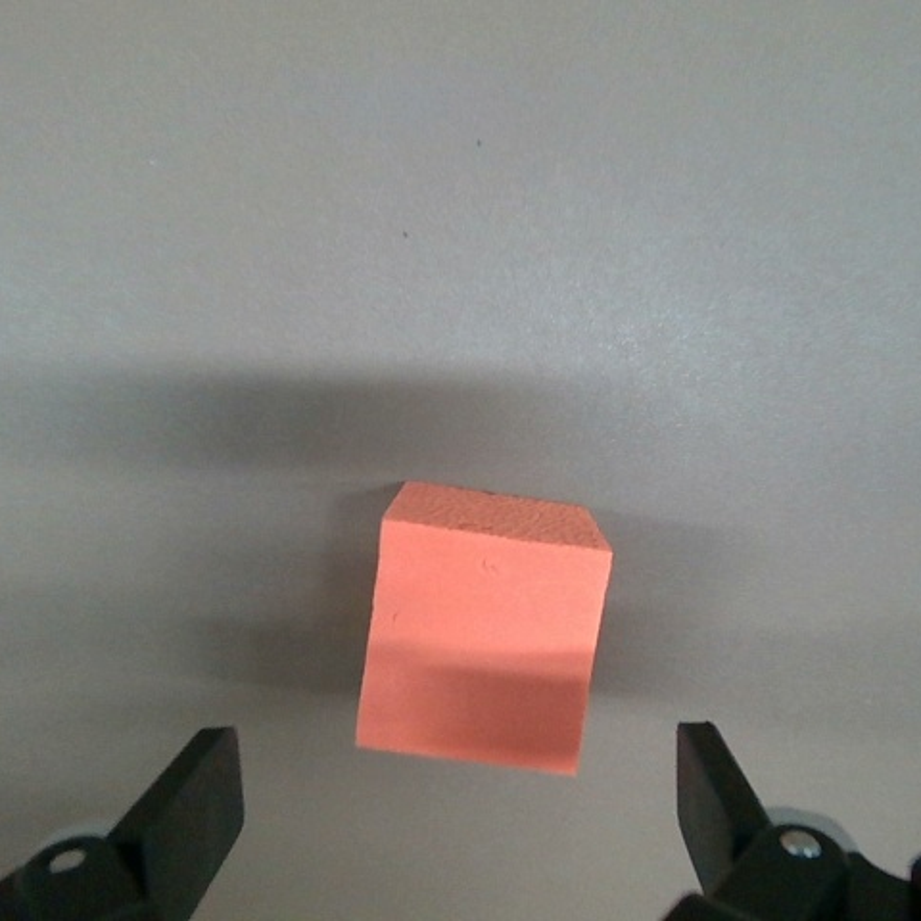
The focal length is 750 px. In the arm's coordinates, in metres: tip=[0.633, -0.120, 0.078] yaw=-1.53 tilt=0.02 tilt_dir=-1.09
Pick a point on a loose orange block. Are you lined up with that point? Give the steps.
Loose orange block: at (488, 622)
Where the gripper would land: (464, 684)
Offset right in the picture ≈ 0.006 m
Offset up in the picture ≈ 0.017 m
Picture right, in the arm's axes = (cos(yaw), sin(yaw)) = (cos(-1.53), sin(-1.53)) = (0.041, -0.999)
Picture up, in the arm's axes = (-sin(yaw), cos(yaw)) = (0.999, 0.041)
Move = offset right × picture right + offset up × picture up = 0.006 × (0.041, -0.999) + 0.017 × (0.999, 0.041) = (0.017, -0.005) m
Target = tip + move = (0.633, -0.120) + (0.017, -0.005) = (0.650, -0.125) m
Length of the move = √(0.017² + (-0.005)²) = 0.018 m
Lined up (within 0.02 m)? 0.018 < 0.02, so yes
